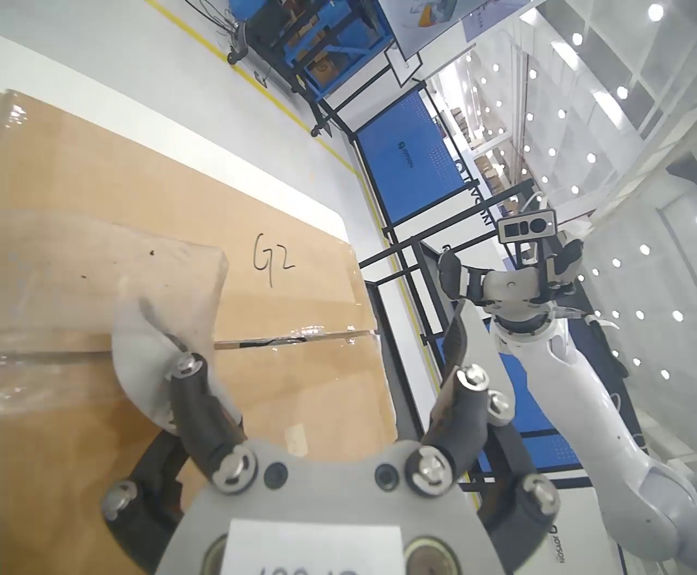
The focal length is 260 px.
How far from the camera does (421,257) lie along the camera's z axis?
0.88 m

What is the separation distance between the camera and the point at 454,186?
9.311ft

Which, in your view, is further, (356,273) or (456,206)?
(456,206)

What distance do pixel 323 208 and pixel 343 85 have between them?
10.466 feet

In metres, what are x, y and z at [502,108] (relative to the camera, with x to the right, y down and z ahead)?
(2.543, -2.748, 3.709)

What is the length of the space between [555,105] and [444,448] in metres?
5.40

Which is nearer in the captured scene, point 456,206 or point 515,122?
point 456,206

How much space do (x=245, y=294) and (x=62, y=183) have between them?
10.2 centimetres

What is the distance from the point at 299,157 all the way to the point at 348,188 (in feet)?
2.60

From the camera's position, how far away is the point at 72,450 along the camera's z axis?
0.08 m

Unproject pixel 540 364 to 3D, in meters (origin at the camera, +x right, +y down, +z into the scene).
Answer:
(0.291, 0.101, 0.353)

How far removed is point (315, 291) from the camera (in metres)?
0.24

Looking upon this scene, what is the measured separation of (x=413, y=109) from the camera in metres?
3.14

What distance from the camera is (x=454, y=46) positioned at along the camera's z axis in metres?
2.73

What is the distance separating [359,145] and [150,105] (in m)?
2.91

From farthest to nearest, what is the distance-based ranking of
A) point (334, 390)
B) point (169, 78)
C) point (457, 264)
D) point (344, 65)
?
point (344, 65), point (169, 78), point (457, 264), point (334, 390)

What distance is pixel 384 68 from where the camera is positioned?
2631 mm

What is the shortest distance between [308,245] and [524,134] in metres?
5.37

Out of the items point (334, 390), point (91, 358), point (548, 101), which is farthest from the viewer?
point (548, 101)

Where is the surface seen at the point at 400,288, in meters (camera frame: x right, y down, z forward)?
(0.776, -0.044, 3.004)

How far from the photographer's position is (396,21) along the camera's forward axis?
1.92 m

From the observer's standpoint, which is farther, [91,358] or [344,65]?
[344,65]

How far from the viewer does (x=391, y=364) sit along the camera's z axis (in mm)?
1186
